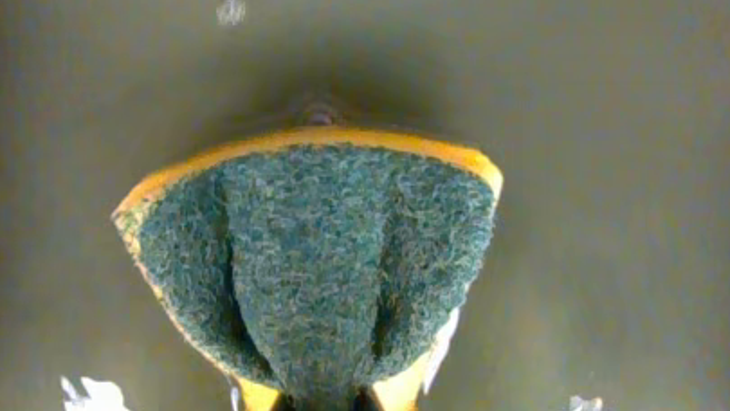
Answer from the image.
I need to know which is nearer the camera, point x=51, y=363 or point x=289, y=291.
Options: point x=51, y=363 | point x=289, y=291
point x=289, y=291
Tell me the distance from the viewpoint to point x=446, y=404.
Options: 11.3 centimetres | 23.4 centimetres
11.3 centimetres
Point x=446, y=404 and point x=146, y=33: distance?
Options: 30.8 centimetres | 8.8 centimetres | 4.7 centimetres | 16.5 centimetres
8.8 centimetres
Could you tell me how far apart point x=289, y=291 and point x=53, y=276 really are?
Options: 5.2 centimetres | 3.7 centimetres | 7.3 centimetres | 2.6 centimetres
5.2 centimetres
